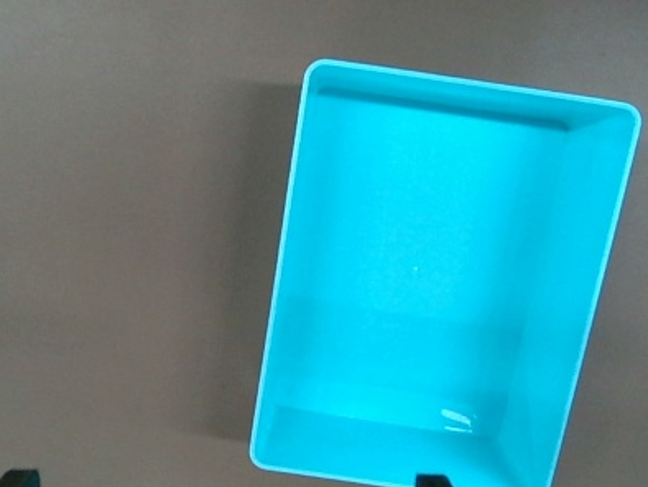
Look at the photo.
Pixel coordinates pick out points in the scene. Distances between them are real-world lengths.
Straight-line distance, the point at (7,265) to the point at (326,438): 13.2 inches.
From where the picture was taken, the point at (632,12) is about 21.7 inches away.
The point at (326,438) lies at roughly 21.8 inches from the camera.
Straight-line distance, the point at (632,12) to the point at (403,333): 13.1 inches.
